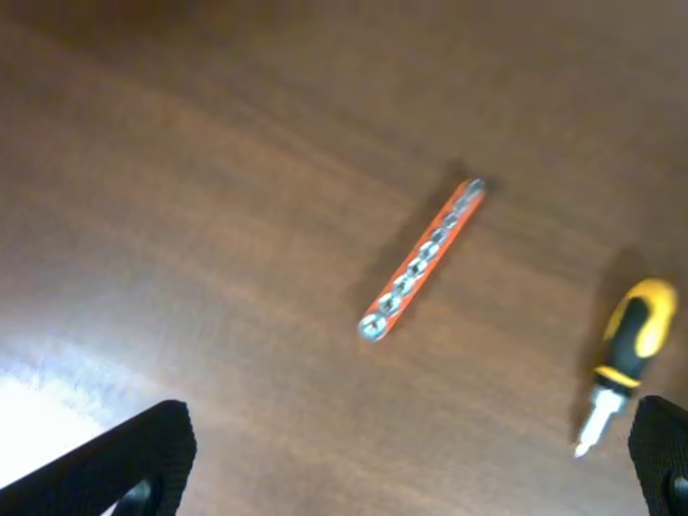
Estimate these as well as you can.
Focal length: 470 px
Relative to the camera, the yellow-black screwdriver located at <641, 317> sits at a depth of 28.0 cm.
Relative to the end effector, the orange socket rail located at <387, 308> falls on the left.
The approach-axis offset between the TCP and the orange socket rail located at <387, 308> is 17.4 cm.
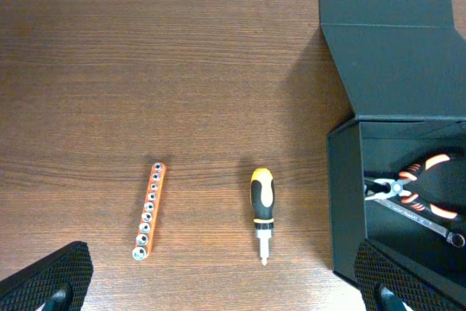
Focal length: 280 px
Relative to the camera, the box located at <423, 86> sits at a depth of 33.5 cm.
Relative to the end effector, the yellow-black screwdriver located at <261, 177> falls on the right.
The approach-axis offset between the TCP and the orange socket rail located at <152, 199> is 21.9 cm.
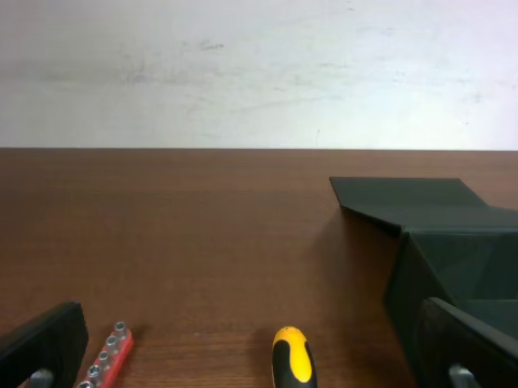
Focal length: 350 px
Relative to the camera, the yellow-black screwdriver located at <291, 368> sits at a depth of 23.5 cm.
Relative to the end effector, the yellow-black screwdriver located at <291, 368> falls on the right.
